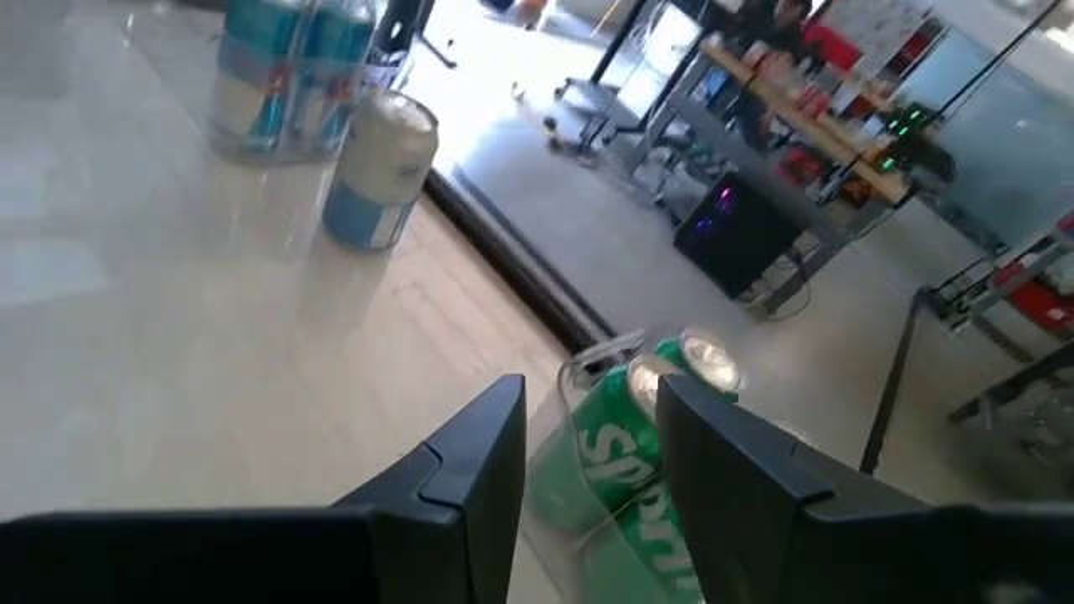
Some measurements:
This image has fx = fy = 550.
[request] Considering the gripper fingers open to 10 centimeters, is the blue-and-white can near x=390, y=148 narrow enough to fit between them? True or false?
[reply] True.
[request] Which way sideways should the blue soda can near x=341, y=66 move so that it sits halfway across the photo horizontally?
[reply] right
